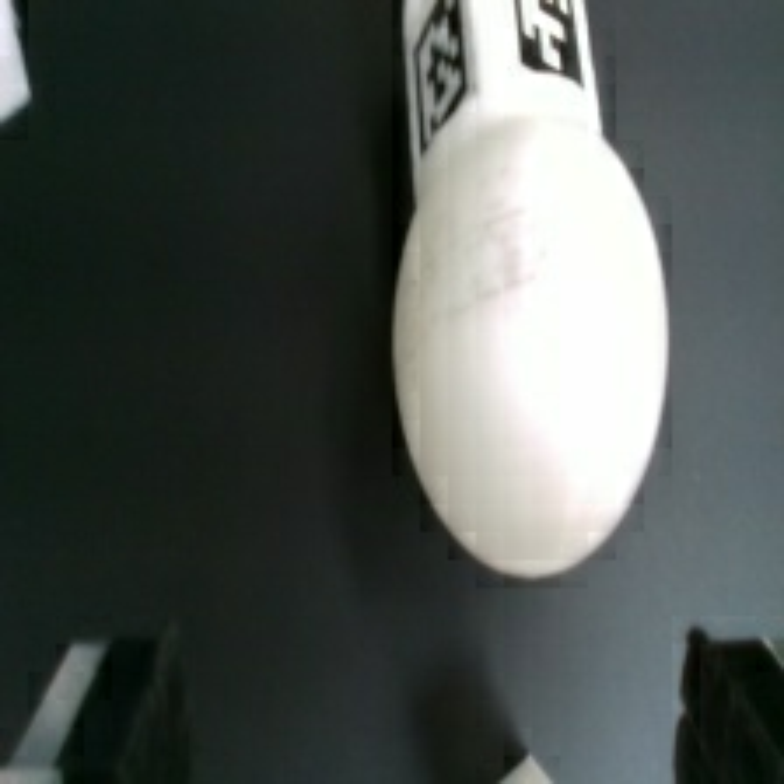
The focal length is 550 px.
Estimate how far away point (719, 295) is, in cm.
16.1
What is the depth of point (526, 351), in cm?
10.2
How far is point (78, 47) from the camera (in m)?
0.17
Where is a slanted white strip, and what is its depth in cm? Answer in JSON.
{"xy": [54, 736], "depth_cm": 6.6}
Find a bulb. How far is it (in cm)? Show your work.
Position in the image: (530, 348)
Endpoints: (397, 325), (665, 352)
Size in pixels = sqrt((665 - 397)^2 + (352 - 325)^2) = 269 px
True size: about 5.4 cm
Distance from the camera = focal length * true size / size in pixels = 550 * 5.4 / 269 = 11.0 cm
